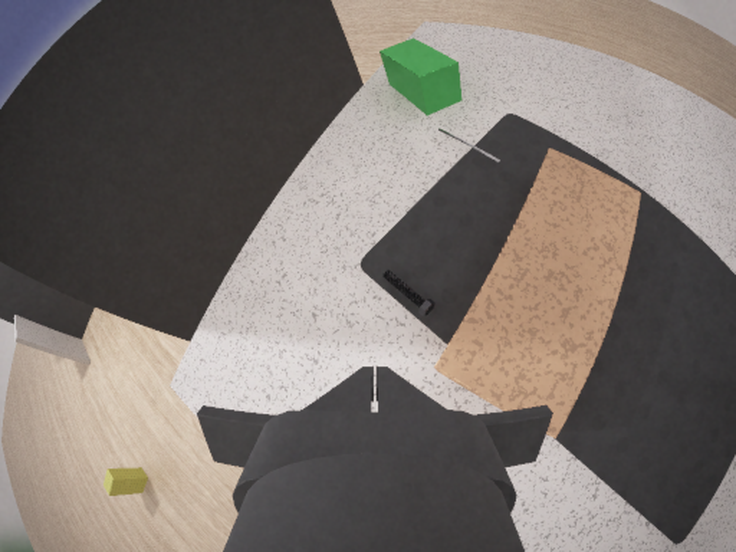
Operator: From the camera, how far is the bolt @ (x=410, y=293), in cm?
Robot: 23.8 centimeters
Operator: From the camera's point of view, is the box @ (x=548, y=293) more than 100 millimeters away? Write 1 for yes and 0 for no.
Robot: 1
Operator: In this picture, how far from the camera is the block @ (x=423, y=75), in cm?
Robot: 27.6 centimeters
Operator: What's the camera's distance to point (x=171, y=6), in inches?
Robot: 9.8 inches
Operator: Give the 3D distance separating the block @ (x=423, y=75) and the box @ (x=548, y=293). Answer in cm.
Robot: 25.3 centimeters
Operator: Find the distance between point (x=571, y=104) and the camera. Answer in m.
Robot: 0.282 meters
